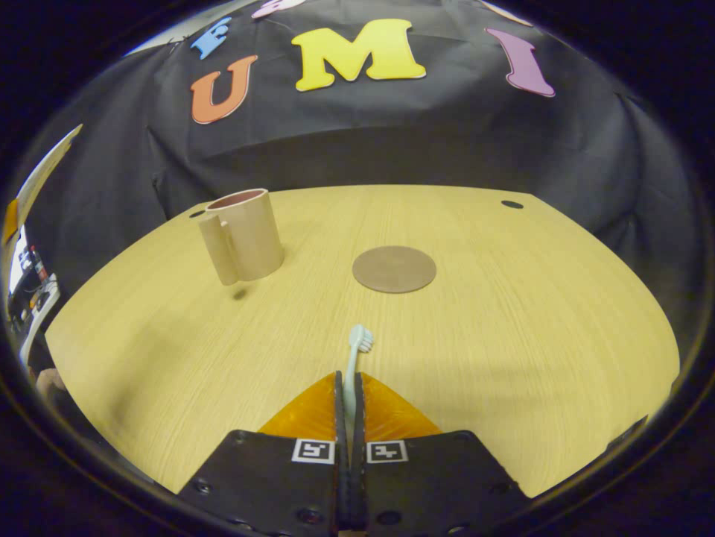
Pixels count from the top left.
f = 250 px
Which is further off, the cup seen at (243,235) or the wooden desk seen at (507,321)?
cup
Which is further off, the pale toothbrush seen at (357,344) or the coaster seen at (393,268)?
coaster
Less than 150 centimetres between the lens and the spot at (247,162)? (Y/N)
Y
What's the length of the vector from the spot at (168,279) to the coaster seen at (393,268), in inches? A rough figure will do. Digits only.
13
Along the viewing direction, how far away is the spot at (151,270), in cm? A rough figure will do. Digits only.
32
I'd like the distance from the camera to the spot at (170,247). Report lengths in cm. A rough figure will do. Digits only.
39
